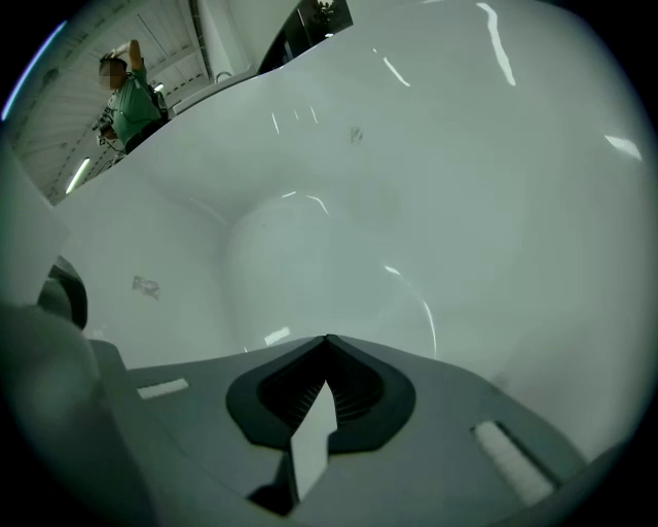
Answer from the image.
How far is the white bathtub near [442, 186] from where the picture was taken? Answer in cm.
Approximately 17.0cm
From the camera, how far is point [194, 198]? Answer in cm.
Approximately 48.0cm
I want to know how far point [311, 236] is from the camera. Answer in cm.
Approximately 45.8cm
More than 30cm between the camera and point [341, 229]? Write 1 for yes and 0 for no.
1
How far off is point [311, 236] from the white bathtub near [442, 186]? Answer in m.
Approximately 0.355m
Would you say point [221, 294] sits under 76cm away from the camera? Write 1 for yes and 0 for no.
1
